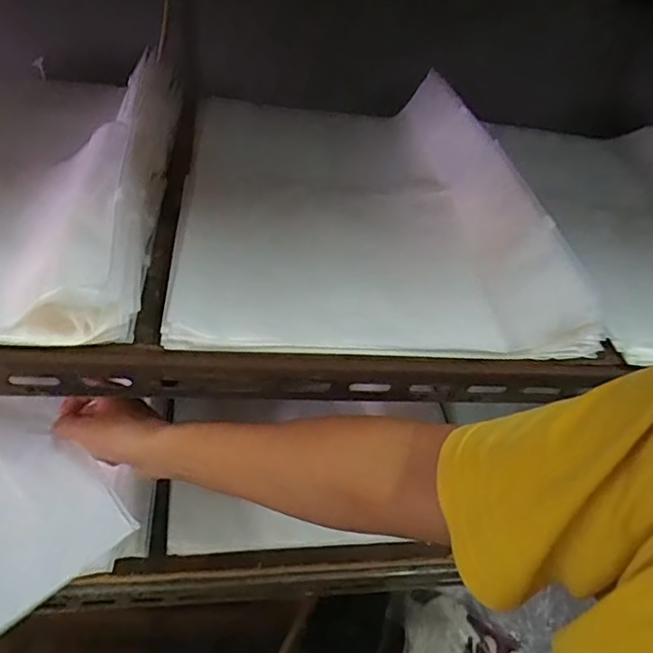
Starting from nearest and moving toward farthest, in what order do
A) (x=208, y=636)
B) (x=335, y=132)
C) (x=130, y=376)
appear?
(x=130, y=376)
(x=335, y=132)
(x=208, y=636)

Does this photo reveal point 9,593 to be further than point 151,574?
No

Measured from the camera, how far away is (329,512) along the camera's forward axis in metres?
0.417

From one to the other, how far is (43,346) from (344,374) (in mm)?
220

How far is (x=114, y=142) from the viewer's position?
0.536 meters

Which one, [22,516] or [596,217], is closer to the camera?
[22,516]

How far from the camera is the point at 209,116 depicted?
0.771 metres

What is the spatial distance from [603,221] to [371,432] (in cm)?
41.8

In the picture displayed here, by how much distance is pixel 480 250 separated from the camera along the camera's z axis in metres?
0.557

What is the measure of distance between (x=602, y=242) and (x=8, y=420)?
0.612 m

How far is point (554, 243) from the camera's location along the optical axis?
0.482 meters

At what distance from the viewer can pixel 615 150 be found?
950 mm

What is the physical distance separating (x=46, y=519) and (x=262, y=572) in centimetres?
24.8

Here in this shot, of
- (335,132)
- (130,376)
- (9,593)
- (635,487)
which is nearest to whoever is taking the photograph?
(635,487)

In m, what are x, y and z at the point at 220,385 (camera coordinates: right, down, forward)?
(-0.081, 0.045, 0.438)

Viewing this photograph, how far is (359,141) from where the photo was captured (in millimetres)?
799

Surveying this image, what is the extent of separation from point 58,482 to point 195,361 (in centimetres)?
19.1

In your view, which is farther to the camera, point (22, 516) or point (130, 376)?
point (22, 516)

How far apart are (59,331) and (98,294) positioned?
0.038 metres

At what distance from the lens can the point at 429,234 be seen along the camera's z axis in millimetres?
600

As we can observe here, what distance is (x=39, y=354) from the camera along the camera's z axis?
40.8 cm

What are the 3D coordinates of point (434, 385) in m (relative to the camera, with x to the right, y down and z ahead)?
(0.087, 0.048, 0.465)

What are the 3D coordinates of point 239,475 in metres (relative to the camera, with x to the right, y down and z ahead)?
(-0.068, 0.116, 0.447)
